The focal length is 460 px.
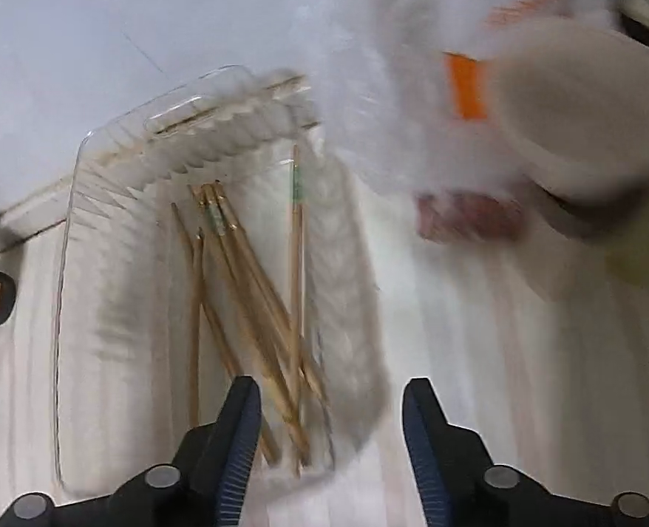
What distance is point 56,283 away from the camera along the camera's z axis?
0.435 meters

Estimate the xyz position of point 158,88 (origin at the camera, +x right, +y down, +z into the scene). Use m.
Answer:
(-0.125, -0.132, 0.310)

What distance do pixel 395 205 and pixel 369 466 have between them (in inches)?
7.10

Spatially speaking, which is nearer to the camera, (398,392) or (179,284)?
(398,392)

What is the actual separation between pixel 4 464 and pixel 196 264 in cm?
33.9

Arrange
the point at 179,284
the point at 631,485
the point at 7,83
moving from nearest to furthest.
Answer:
the point at 631,485 → the point at 7,83 → the point at 179,284

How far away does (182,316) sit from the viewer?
1.169 feet

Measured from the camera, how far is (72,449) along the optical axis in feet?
1.164

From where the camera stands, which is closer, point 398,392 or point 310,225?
point 398,392

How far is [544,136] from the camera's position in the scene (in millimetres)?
134

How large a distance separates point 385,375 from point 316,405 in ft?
0.165

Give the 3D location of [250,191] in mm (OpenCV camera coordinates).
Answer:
(-61, -60, 374)

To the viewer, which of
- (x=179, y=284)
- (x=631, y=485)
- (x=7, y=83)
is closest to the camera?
(x=631, y=485)

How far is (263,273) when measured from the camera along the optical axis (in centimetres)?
34.2

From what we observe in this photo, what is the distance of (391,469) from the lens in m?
0.263

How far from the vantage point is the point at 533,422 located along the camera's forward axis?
0.243 m

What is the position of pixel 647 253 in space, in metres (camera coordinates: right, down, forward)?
(0.210, -0.008, 0.244)

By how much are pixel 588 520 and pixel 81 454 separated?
0.414m

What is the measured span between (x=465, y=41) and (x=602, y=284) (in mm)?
171

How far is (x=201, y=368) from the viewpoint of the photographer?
33.4 cm

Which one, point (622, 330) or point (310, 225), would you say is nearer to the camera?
point (622, 330)

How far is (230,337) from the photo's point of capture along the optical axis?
13.18 inches

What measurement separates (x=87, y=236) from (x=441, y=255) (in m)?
0.357
